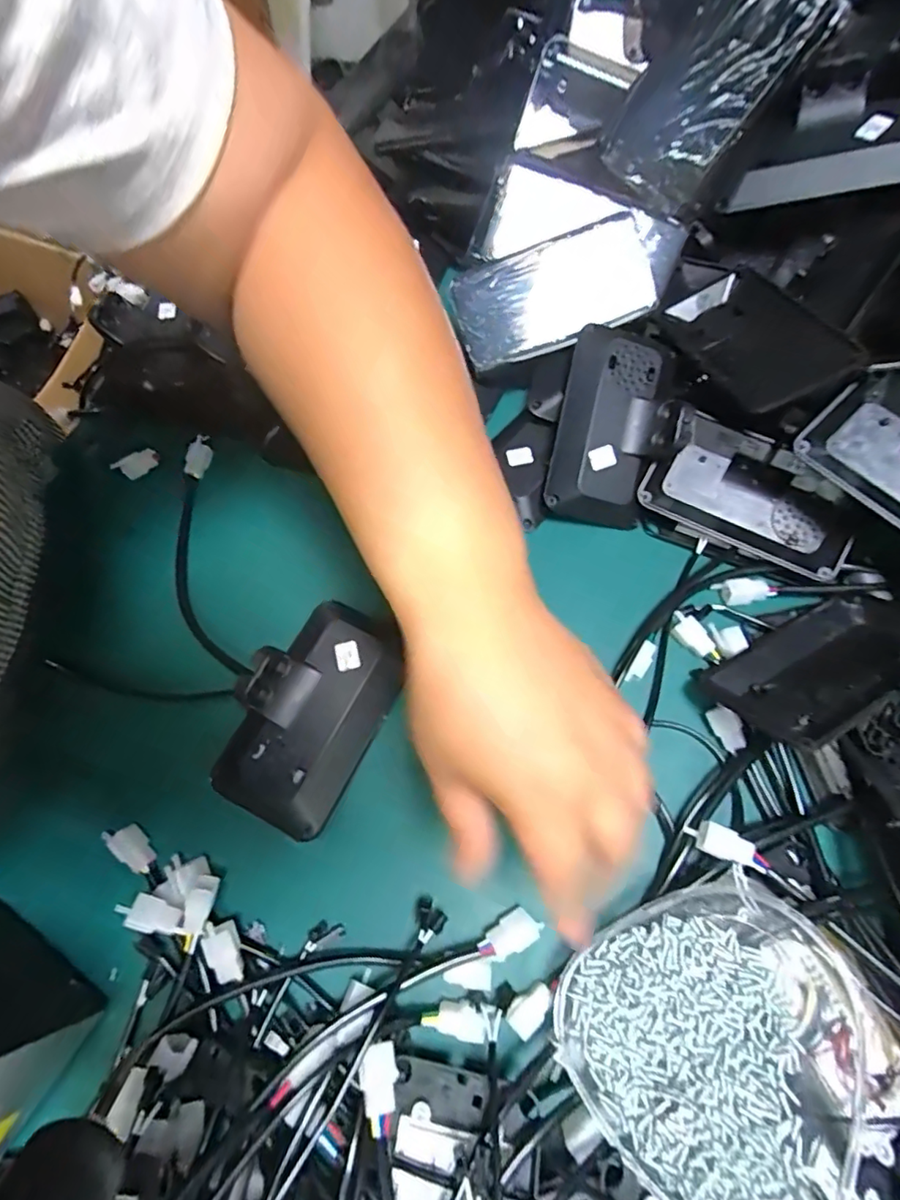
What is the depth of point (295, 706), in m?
0.363
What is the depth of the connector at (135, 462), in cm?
49.3
